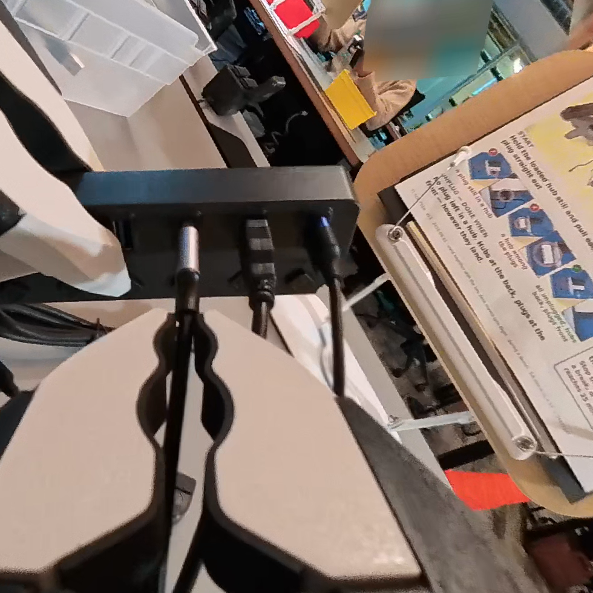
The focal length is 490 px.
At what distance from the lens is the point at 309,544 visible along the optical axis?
6.8 centimetres

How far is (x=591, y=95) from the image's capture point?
0.48 metres

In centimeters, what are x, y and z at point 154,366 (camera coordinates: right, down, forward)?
(-3.1, 1.5, 9.9)

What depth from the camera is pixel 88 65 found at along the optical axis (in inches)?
14.37

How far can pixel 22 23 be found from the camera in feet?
0.96

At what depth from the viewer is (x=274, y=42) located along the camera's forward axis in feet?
6.65

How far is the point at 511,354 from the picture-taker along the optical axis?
1.413ft

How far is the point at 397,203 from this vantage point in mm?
453

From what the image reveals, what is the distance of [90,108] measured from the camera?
1.362ft

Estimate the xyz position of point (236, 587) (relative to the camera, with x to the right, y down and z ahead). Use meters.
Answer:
(-0.009, 0.045, 0.071)

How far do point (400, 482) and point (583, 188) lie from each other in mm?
442

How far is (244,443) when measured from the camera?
8.3cm

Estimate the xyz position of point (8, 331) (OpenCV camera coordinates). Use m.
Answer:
(-0.142, 0.017, 0.215)
